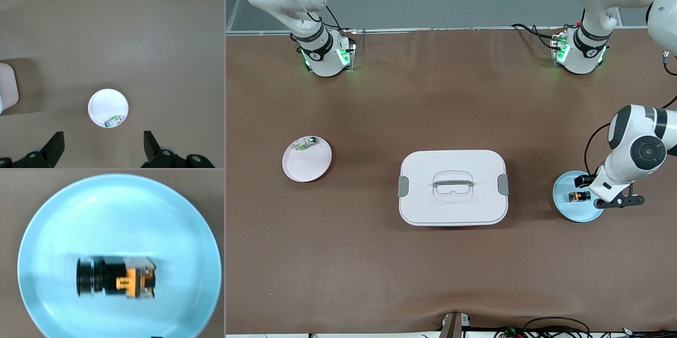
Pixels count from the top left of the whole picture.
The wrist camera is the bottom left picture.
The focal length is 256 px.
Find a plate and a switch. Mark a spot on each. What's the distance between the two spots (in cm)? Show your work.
Plate: at (76, 212), depth ≈ 23.6 cm
Switch: at (116, 278), depth ≈ 21.1 cm
Difference in the image plane ≈ 6.8 cm
Depth difference = 23.6 − 21.1 = 2.5 cm
Distance = √(difference in the image plane² + depth difference²) = √(6.8² + 2.5²) = 7.2 cm
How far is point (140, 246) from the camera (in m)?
0.237
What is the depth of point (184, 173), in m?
0.222
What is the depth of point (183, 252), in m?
0.231
